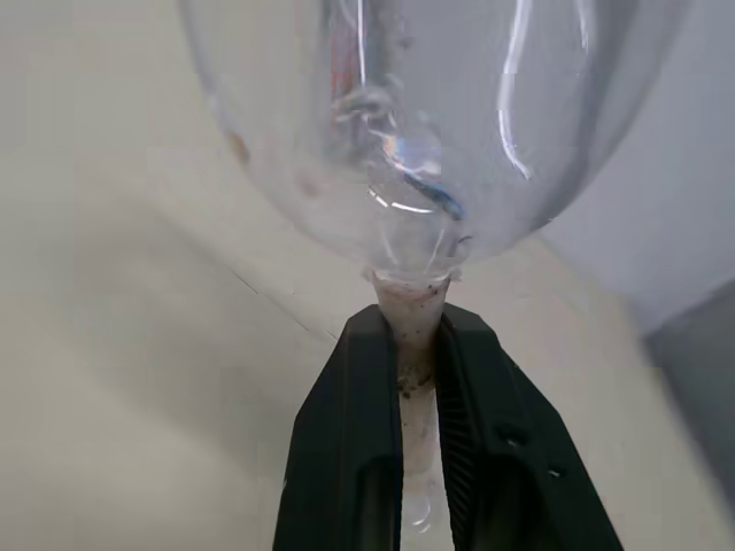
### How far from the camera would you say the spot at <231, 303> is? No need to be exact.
20 centimeters

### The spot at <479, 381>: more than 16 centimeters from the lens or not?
No

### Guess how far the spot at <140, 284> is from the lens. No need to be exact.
18 centimeters

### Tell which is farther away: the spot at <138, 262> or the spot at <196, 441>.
The spot at <138, 262>

